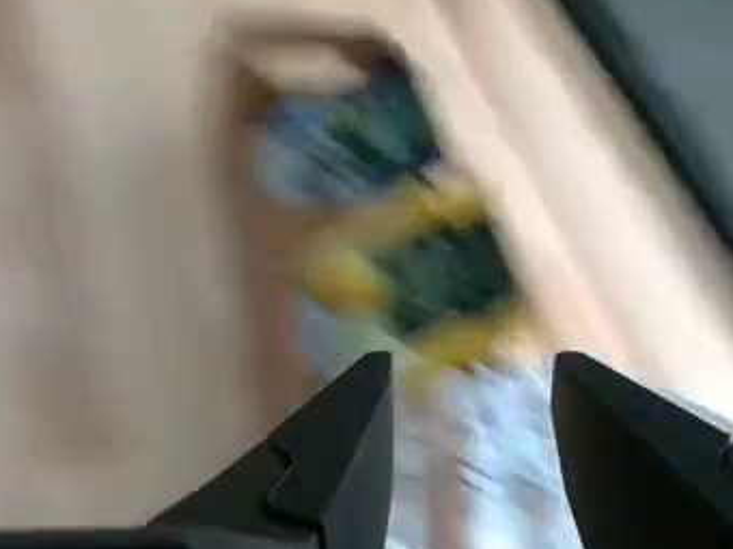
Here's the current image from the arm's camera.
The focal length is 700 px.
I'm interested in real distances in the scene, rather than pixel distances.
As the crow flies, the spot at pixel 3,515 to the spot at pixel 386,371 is 17.2 cm.
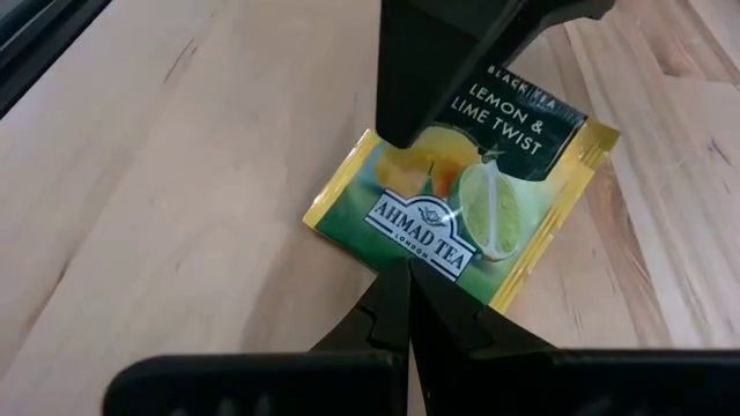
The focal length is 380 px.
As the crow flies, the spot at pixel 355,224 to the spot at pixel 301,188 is 1.9 cm.
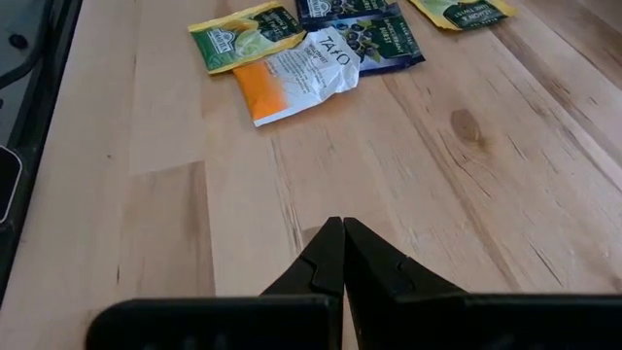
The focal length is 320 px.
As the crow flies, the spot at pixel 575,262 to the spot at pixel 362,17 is 20.5 cm.
